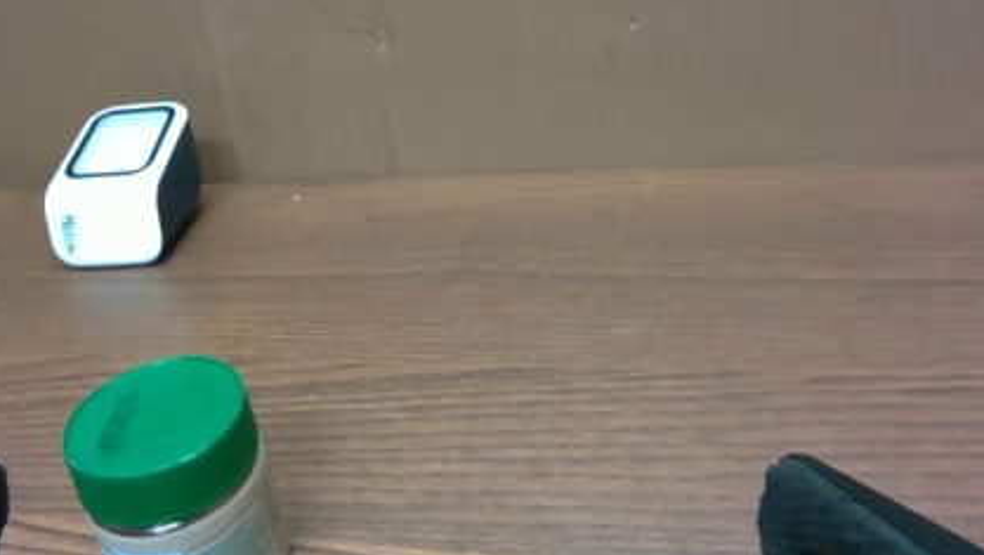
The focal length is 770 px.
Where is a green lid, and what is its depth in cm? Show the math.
Position in the image: (159, 438)
Opposite edges: (72, 472), (251, 413)
Size in pixels = sqrt((251 - 72)**2 + (472 - 413)**2) = 188 px
Actual size ~ 6.1 cm
Distance from the camera = focal length * actual size / size in pixels = 770 * 6.1 / 188 = 25.0 cm
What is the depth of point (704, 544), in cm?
29.4
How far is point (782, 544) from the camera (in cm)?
9.0
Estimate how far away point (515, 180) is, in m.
0.622
